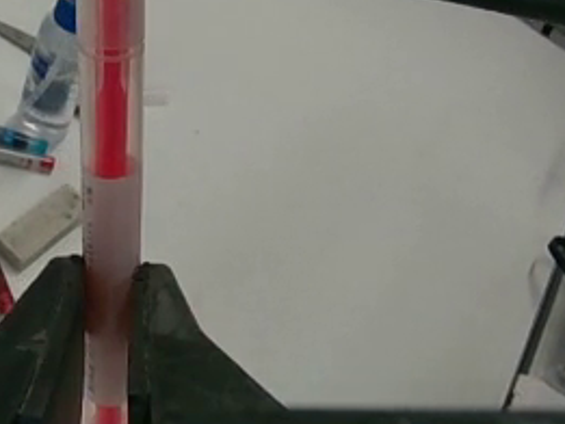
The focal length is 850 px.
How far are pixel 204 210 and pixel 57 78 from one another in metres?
0.118

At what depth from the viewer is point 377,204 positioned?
1.818ft

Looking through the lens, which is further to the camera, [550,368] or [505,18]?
[505,18]

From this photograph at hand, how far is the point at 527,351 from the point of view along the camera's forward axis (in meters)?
0.540

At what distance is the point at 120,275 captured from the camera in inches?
5.41

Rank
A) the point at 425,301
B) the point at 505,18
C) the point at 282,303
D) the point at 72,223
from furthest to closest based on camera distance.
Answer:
the point at 505,18 > the point at 425,301 > the point at 282,303 > the point at 72,223

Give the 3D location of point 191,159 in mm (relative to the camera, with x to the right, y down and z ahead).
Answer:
(-56, -32, 511)

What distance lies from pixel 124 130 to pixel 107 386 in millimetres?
49

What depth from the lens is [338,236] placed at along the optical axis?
20.70 inches

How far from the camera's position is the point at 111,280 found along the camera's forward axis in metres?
0.138

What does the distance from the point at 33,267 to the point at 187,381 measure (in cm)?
35.8

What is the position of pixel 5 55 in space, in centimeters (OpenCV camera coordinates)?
(-16.8, -9.5, 49.3)

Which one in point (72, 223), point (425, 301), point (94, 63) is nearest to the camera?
point (94, 63)

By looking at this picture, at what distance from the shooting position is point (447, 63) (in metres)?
0.663

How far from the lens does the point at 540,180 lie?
2.076ft

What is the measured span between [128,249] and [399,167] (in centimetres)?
45.7

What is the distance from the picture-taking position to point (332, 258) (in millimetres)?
516

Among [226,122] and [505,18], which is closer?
[226,122]

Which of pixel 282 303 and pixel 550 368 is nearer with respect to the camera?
pixel 282 303

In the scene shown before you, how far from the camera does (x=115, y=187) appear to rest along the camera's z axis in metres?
0.130

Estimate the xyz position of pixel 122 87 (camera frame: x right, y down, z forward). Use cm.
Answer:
(-2.4, -1.8, 12.3)

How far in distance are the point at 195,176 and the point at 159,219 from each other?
0.042m

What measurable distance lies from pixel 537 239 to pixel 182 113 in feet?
0.830
